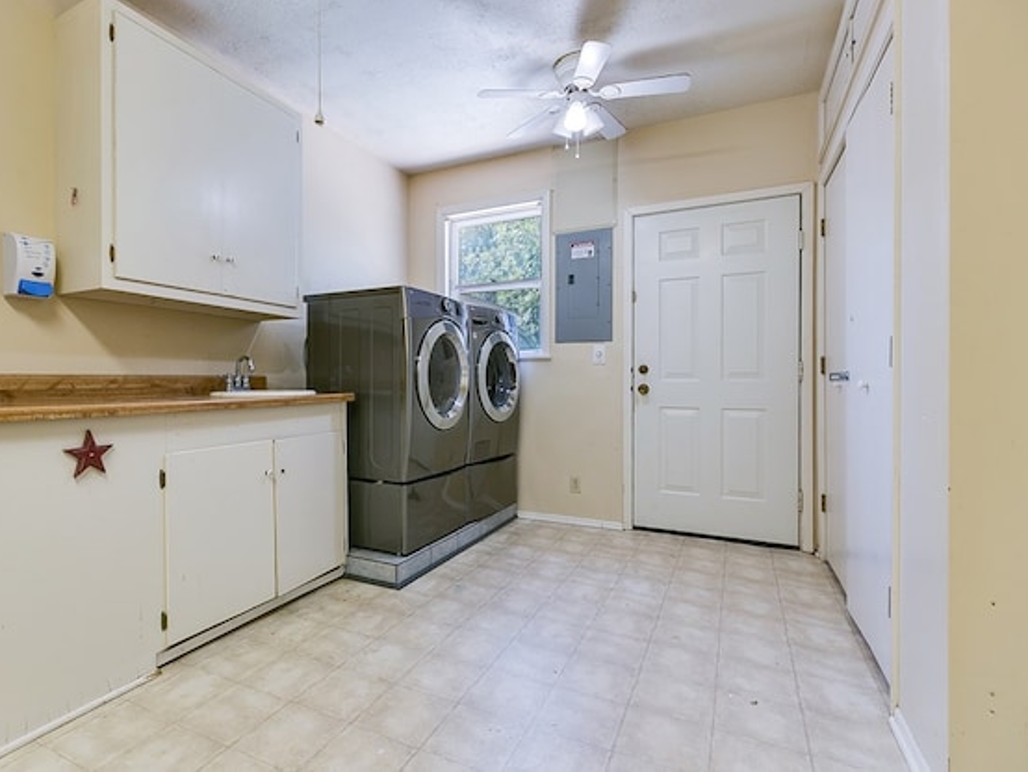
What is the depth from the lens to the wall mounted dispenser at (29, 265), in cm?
187.0
